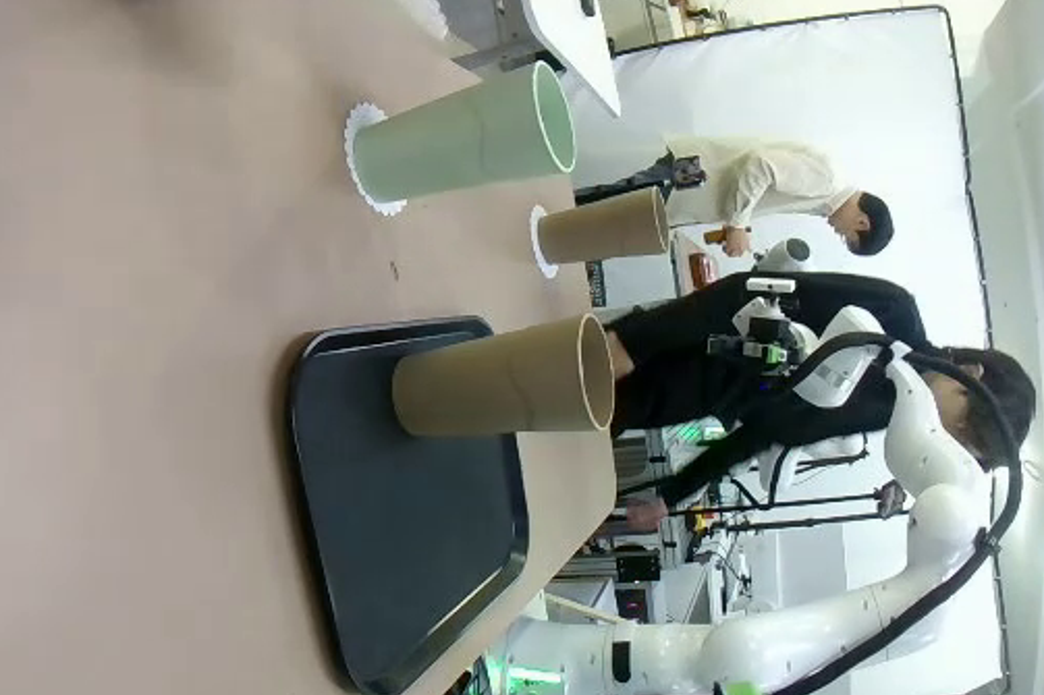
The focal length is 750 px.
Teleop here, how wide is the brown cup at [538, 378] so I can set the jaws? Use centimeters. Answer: 7.1
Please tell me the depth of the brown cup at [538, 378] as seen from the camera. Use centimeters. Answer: 52.0
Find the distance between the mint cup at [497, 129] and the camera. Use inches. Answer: 19.7
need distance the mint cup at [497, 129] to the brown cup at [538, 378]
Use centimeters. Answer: 18.1
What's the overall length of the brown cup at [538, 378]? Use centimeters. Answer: 16.9
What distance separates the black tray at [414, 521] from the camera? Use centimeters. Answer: 59.3
